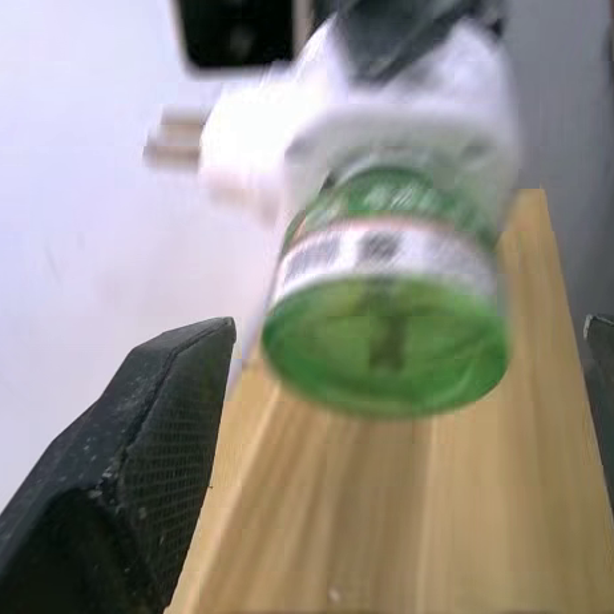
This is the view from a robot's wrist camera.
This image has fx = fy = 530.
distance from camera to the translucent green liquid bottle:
90 mm
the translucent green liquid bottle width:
43 mm
